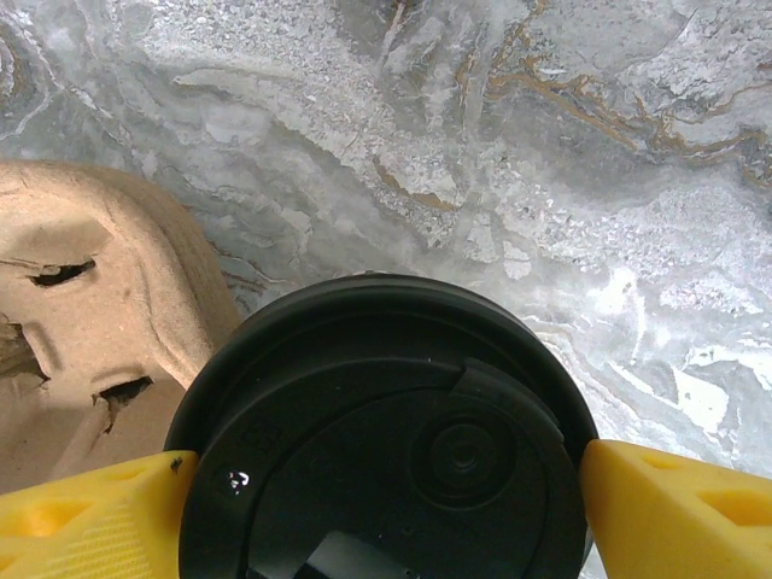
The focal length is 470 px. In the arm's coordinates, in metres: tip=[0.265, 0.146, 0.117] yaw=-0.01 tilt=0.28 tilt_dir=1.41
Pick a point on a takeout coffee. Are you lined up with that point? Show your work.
Takeout coffee: at (374, 422)
Going straight down, the gripper lands at: (392, 468)
Gap right in the picture ≈ -0.003 m
Gap up in the picture ≈ 0.015 m
Picture right, in the arm's axes = (cos(yaw), sin(yaw)) = (cos(-0.01), sin(-0.01)) = (1.000, -0.010)
Picture up, in the arm's axes = (-sin(yaw), cos(yaw)) = (0.010, 1.000)
Move = gap right * picture right + gap up * picture up = -0.003 * (1.000, -0.010) + 0.015 * (0.010, 1.000) = (-0.003, 0.015) m
New position = tip + move = (0.265, 0.146) + (-0.003, 0.015) = (0.262, 0.161) m
Distance to move = sqrt((-0.003)^2 + 0.015^2) = 0.015 m
Lined up (within 0.02 m)? 0.015 < 0.02, so yes
